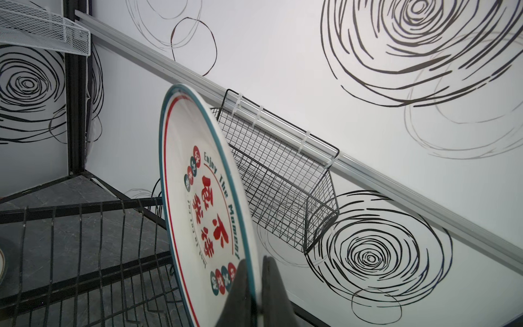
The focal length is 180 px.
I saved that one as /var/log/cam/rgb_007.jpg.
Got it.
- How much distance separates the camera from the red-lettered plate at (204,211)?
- approx. 6.0 inches
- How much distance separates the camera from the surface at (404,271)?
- approx. 17.3 inches
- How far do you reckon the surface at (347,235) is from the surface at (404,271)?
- approx. 5.8 inches
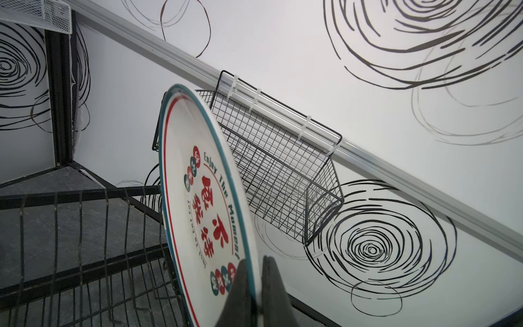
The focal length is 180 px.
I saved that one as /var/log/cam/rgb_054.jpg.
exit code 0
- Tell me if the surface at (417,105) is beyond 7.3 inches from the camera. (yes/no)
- yes
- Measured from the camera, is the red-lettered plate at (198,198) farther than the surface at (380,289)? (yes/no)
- no
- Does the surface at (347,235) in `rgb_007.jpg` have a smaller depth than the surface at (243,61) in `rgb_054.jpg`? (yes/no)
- no
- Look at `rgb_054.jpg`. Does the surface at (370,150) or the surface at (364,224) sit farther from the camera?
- the surface at (364,224)
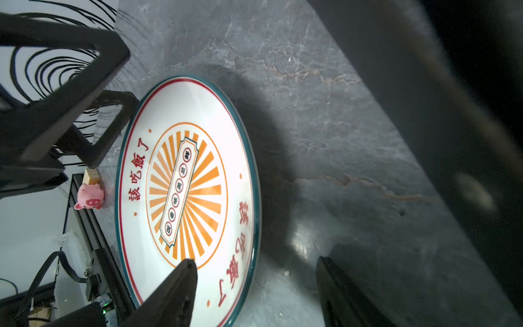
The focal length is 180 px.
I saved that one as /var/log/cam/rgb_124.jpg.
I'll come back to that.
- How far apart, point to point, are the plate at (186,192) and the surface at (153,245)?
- approx. 2.7 inches
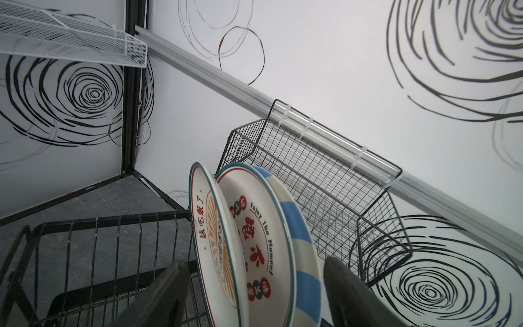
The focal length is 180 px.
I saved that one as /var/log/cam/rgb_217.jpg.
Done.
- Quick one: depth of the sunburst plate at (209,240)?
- approx. 9.7 inches
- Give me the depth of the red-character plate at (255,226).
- approx. 7.7 inches
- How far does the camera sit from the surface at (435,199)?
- approx. 12.1 inches
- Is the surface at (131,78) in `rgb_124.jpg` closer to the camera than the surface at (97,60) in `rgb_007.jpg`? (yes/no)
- yes
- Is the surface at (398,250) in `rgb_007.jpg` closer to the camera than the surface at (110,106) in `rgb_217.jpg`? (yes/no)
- yes
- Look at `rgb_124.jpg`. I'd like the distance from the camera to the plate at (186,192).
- approx. 6.3 inches
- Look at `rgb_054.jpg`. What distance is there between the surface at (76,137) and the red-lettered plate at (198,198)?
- approx. 26.4 inches
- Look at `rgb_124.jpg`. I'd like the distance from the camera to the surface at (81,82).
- approx. 3.8 inches
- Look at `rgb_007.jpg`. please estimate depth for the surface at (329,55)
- approx. 13.7 inches
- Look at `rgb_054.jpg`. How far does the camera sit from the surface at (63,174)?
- approx. 20.6 inches
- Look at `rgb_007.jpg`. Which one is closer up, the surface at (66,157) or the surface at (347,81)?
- the surface at (347,81)
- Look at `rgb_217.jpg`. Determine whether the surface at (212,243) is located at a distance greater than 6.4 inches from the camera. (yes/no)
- yes
